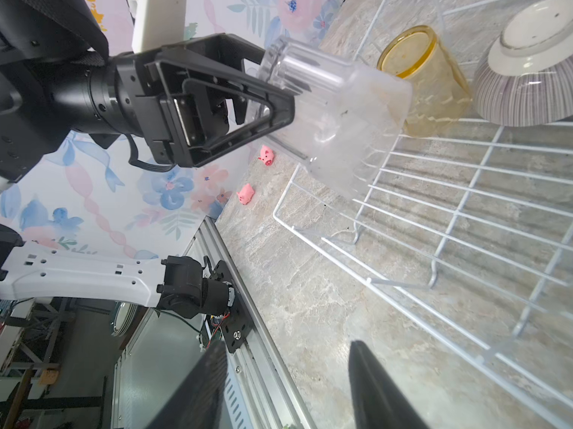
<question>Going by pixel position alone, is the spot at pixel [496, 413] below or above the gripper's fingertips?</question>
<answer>below</answer>
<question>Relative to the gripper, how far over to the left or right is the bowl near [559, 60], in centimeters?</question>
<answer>right: 22.4 centimeters</answer>
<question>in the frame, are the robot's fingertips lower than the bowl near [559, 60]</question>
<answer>yes</answer>
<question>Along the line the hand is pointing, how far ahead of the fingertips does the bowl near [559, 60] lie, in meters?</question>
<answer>0.170 meters</answer>
